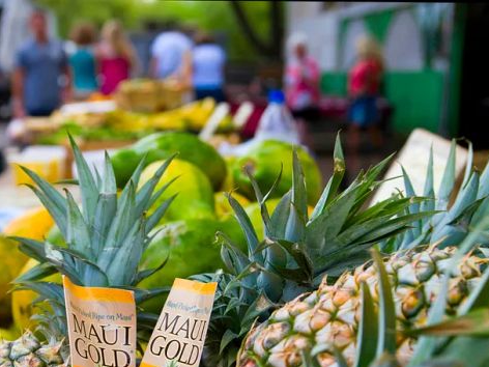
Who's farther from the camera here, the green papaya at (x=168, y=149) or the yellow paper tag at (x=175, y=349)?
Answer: green papaya
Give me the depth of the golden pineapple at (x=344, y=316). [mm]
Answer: 729
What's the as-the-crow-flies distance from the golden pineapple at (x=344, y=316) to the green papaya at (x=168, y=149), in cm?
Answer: 44.2
